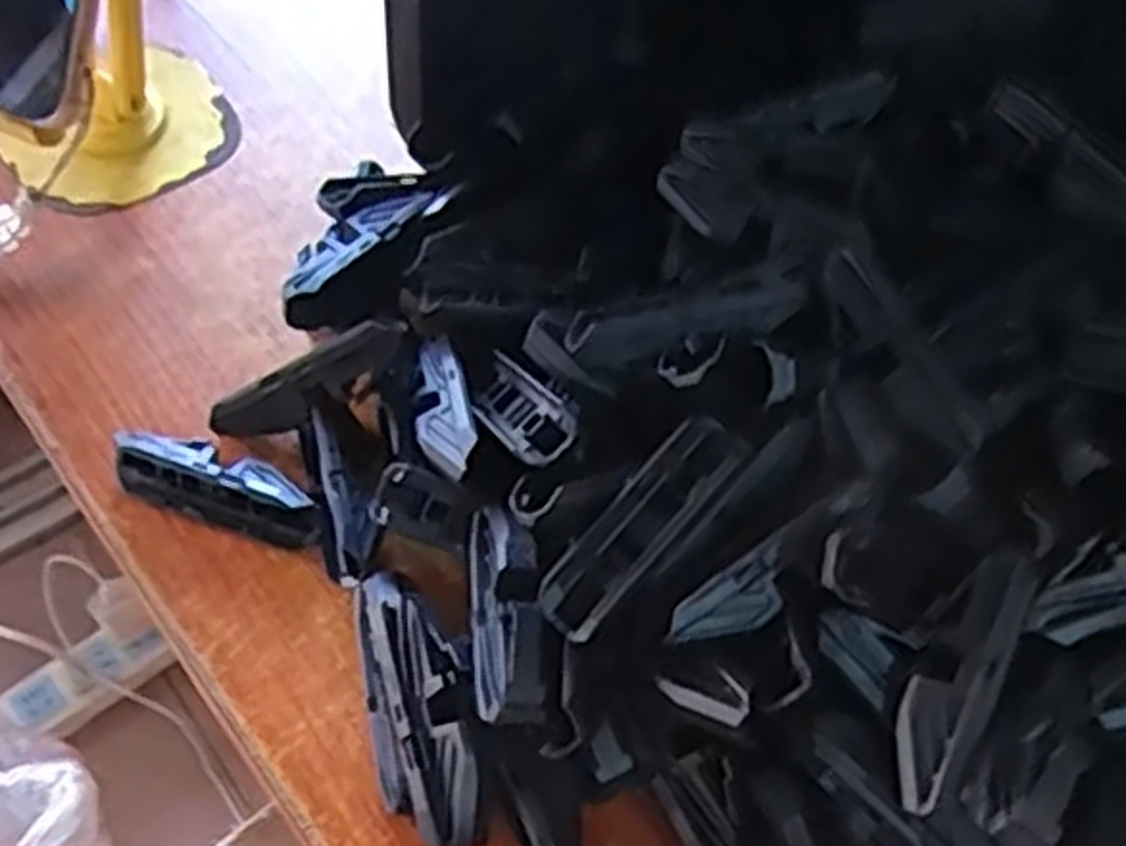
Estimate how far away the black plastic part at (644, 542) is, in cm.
33.1
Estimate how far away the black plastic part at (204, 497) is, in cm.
39.2
